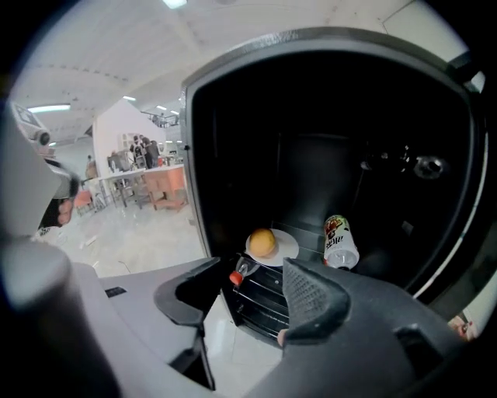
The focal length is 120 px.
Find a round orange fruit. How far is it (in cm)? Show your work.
Location: (263, 242)
Endpoints: (261, 228), (261, 257)
Apparent span = 257 − 228 = 29 px
True span ≈ 7.5 cm
Depth = focal length × true span ÷ apparent span = 120 × 7.5 ÷ 29 = 31.0 cm
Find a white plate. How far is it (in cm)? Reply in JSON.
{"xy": [283, 246], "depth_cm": 33.4}
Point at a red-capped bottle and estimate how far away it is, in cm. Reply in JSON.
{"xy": [238, 274], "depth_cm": 29.8}
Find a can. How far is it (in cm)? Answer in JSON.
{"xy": [341, 242], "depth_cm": 23.3}
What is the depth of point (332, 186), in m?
0.344
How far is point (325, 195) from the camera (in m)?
0.366
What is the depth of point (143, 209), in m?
2.142
